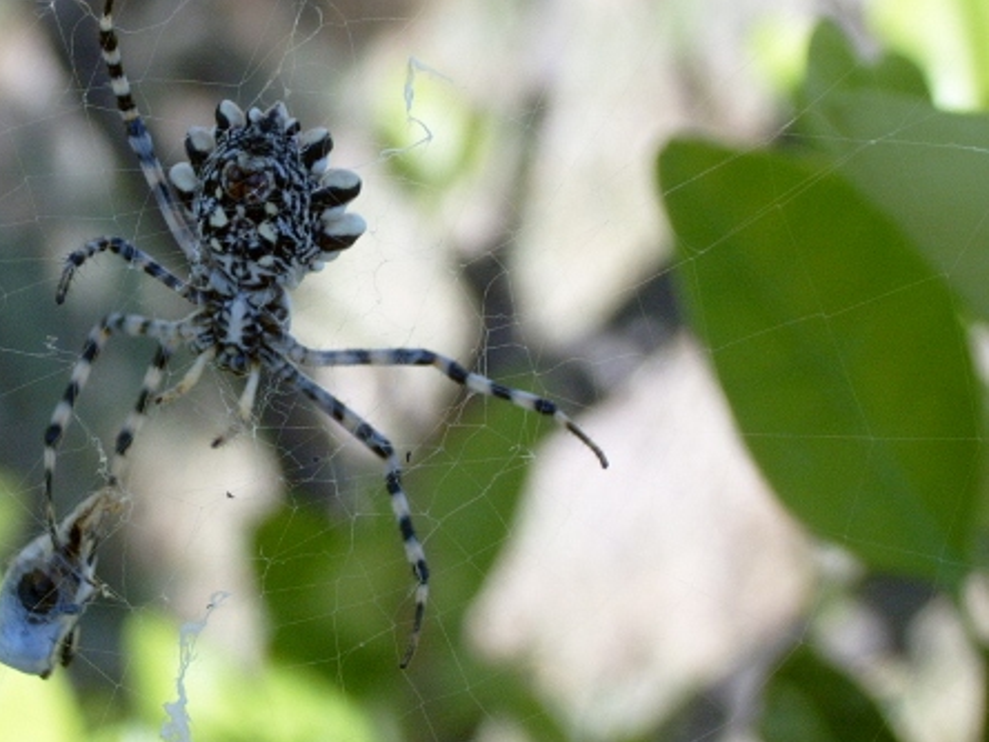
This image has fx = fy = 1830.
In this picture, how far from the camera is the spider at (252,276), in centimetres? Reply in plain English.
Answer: The spider at (252,276) has a depth from the camera of 16.4 cm.
